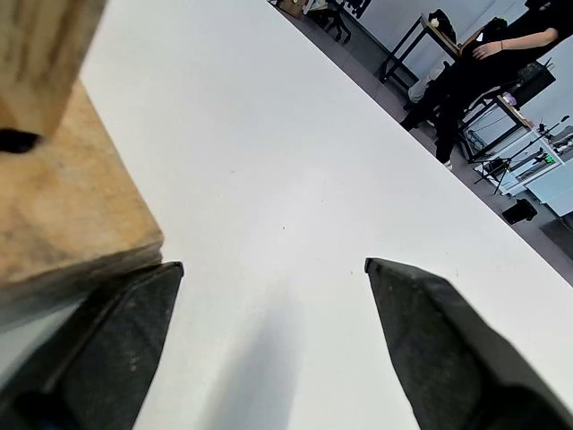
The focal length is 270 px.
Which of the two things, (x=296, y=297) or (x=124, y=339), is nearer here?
(x=124, y=339)

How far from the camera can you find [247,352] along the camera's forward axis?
10.9 centimetres

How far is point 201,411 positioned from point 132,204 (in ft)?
0.233

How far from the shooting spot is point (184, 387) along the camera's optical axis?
0.092 meters

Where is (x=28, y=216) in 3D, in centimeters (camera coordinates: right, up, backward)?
(-6.2, 0.6, -6.6)

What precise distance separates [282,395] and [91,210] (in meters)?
0.092

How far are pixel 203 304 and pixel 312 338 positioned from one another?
0.052 metres

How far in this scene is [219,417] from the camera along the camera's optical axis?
0.304ft

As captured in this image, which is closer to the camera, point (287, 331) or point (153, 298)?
point (153, 298)

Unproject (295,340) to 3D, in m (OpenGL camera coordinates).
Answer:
(0.006, -0.046, -0.122)

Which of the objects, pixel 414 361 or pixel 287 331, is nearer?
pixel 414 361

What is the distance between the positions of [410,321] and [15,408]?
84 mm

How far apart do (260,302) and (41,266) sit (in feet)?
0.259

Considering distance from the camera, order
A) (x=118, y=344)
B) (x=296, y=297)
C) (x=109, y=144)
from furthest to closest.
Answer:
(x=296, y=297), (x=109, y=144), (x=118, y=344)

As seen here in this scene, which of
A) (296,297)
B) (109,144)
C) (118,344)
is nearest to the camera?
(118,344)

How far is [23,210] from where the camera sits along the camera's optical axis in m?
0.066

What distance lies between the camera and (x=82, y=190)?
0.077m

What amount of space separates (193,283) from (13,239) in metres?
0.059

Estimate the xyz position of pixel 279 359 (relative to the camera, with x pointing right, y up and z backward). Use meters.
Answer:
(-0.001, -0.051, -0.114)

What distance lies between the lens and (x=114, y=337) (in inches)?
2.40

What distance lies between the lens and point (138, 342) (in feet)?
0.228

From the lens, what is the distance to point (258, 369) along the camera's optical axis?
10.7 centimetres

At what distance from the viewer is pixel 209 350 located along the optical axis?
102mm
